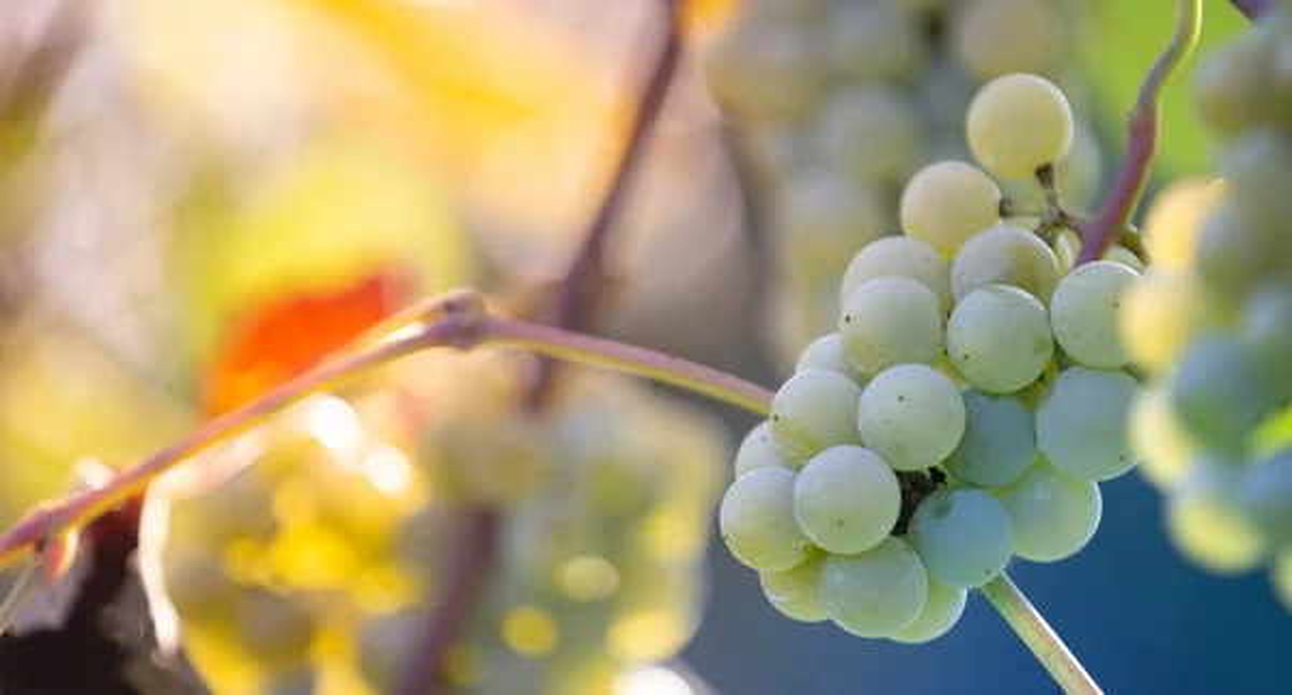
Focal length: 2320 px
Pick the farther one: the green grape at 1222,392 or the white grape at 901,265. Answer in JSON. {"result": "white grape"}
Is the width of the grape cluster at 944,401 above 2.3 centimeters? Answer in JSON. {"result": true}
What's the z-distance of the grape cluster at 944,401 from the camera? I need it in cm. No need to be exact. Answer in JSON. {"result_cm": 30}
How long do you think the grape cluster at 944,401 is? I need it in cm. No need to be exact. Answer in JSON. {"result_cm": 8}
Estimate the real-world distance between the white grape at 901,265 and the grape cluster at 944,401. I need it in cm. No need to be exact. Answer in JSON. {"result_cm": 3}
